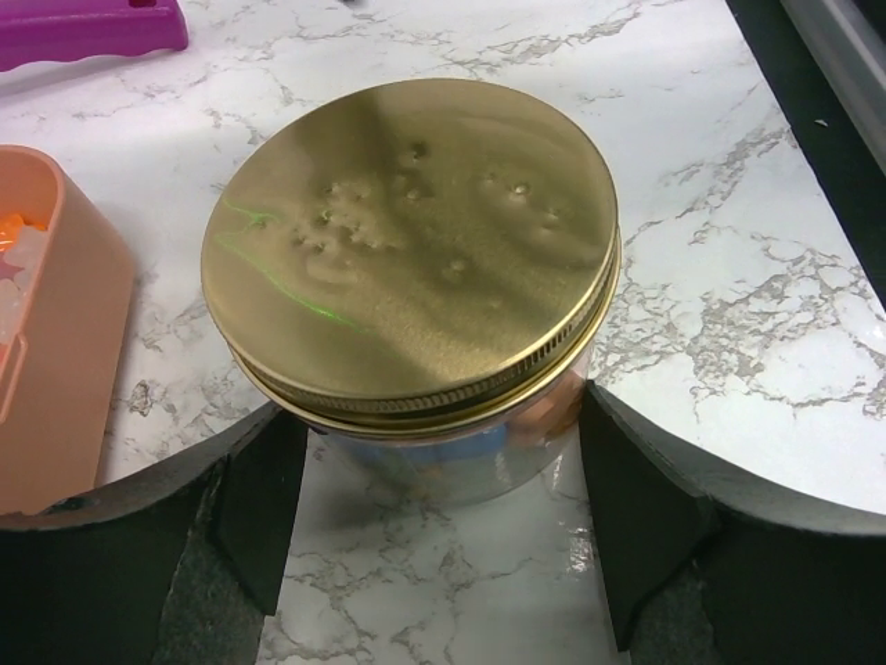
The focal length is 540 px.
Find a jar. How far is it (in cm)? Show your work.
Location: (413, 250)
Endpoints: (210, 223), (595, 330)
Size in pixels = √((595 - 210)² + (330 - 223)²) = 400 px
True size ≈ 7.8 cm
Depth = focal length · true size / size in pixels = 540 · 7.8 / 400 = 10.5 cm
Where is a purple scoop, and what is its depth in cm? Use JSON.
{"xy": [57, 31], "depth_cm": 25.4}
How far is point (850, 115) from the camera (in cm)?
22.4
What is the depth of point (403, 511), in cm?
14.5
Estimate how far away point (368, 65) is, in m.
0.253
